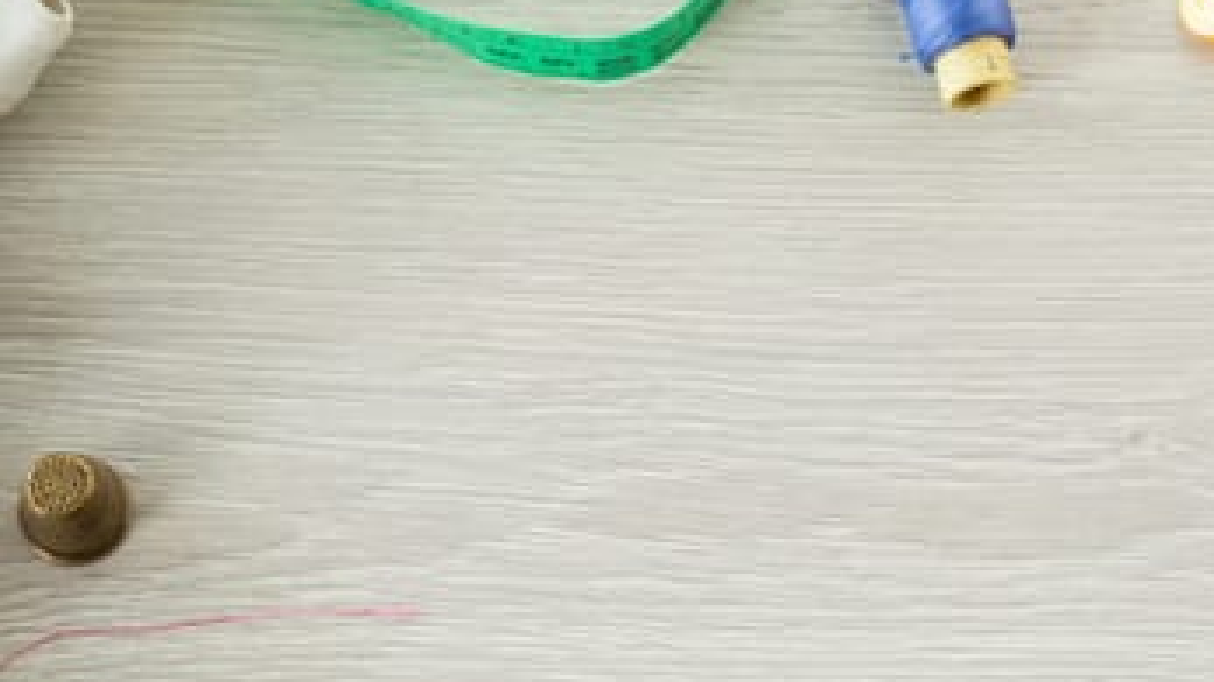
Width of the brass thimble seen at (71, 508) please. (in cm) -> 1.8
